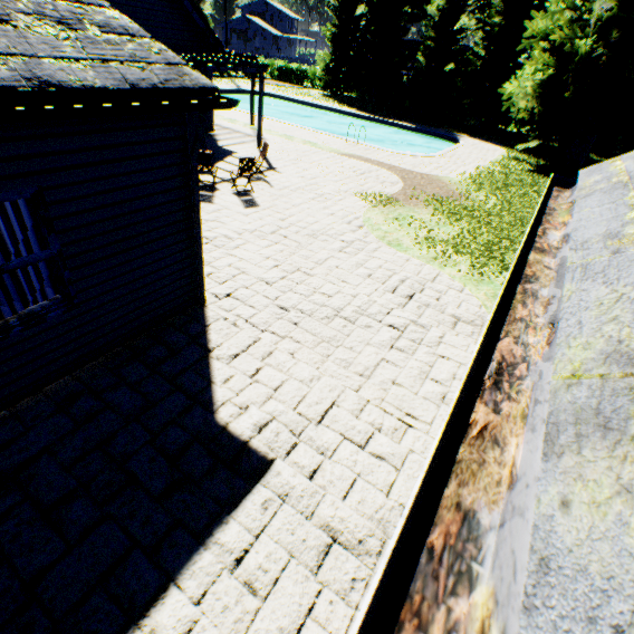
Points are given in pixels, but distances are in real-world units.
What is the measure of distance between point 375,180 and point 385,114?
67.2ft

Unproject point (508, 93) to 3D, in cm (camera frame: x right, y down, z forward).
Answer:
(1170, -1374, 2190)

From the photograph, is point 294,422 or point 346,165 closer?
point 294,422

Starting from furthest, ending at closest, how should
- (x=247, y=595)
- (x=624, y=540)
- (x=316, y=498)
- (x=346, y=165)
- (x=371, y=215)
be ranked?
(x=346, y=165)
(x=371, y=215)
(x=316, y=498)
(x=247, y=595)
(x=624, y=540)

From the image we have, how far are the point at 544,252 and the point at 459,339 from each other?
4.83 m

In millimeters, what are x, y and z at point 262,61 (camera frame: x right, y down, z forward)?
(-6408, -30016, 41348)

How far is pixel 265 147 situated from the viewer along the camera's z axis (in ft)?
41.2

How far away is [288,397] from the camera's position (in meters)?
5.17

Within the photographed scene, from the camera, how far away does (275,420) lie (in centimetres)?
484

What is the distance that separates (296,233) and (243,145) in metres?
9.04

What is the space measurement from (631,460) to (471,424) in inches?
16.7

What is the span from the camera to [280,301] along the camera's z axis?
22.9ft

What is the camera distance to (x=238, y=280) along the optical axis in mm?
7367

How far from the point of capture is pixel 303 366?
18.7 ft

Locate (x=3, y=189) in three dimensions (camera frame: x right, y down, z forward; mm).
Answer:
(-3070, -1255, 3417)

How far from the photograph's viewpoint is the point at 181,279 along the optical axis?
5.96 metres

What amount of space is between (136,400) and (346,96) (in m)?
41.8

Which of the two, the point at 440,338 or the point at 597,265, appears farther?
the point at 440,338

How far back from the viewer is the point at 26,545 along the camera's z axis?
3.36 meters

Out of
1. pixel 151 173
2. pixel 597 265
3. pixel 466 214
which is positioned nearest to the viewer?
pixel 597 265

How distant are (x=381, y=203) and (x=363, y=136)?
20217 millimetres

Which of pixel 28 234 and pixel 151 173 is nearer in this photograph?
pixel 28 234

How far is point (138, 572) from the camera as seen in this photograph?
333 cm
